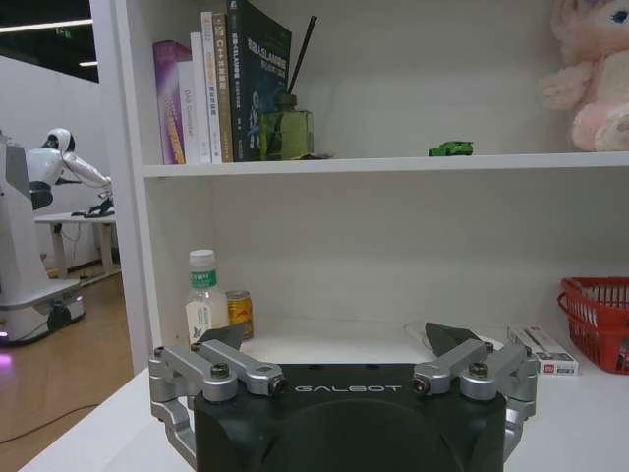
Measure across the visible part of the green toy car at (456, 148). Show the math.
Real span: about 7.3 cm
Edge pixels: (428, 149), (473, 148)
Span in pixels = sqrt((473 - 428)^2 + (149 - 148)^2) = 45 px
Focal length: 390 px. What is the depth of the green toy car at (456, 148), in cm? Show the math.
Depth = focal length * real span / span in pixels = 390 * 7.3 / 45 = 63.3 cm
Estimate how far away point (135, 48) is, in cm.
60.4
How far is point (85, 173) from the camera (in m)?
2.771
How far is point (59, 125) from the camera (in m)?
3.896
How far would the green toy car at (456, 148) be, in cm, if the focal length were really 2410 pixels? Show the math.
Depth = focal length * real span / span in pixels = 2410 * 7.3 / 45 = 391.0 cm
